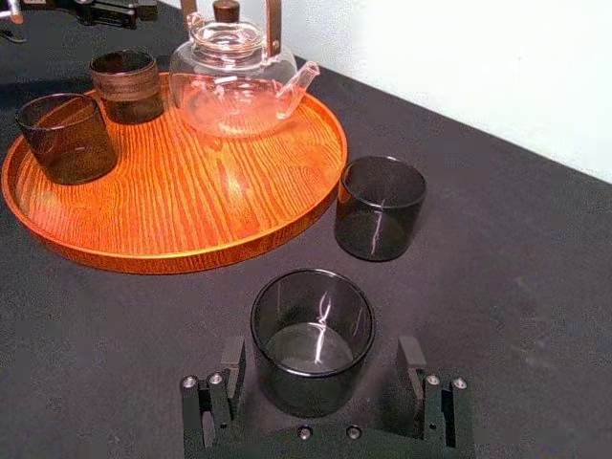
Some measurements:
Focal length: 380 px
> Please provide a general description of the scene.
A round, orange-brown tray rests on a dark surface and holds a clear teapot and two dark, translucent cups. Two more dark cups stand on the surface outside the tray, one of them between the jaws of a gripper at the bottom of the view. A pale wall is visible in the background.
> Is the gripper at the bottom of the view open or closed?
It is open.
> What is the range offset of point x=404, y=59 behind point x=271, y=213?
6.4 inches
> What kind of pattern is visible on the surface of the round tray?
A wood grain pattern
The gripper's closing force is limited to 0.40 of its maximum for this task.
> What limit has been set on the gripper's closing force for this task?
The closing force is limited to 0.40 of the gripper's maximum.
